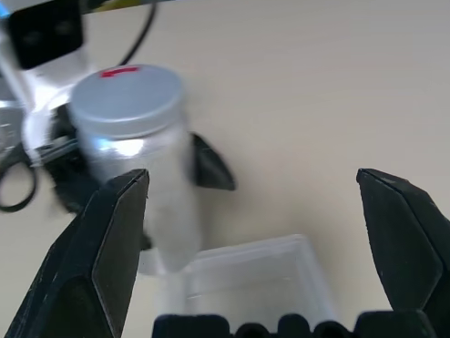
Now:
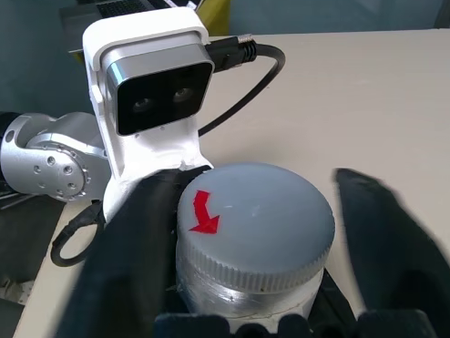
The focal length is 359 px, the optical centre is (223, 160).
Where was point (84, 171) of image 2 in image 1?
[4, 126]
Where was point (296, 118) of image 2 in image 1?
[212, 70]
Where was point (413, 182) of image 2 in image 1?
[315, 108]
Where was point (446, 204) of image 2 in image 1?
[342, 121]
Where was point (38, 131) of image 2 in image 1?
out of view
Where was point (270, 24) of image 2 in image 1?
out of view
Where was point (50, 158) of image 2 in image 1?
out of view
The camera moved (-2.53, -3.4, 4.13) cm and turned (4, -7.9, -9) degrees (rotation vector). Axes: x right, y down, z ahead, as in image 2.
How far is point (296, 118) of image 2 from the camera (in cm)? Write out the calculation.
Match in image 1: (212, 70)
Lens distortion: small
With the camera's turn undone = (212, 70) rotated by (-4, 7.9, 9) degrees = (273, 99)
Disparity in x = 273 - 296 = -23 px
Pixels from centre = 273 - 223 = 50 px
Depth = (focal length * move right - pixels from centre * move ahead) / disparity = (359 * (-2.53) - 50 * 4.13) / (-23) = (-908.27 - 206.5) / (-23) = -1114.77 / (-23) = 48.5 cm
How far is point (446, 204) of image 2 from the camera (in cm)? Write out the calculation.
Match in image 1: (342, 121)
Lens distortion: too large to triangulate
Depth: about 34.9 cm
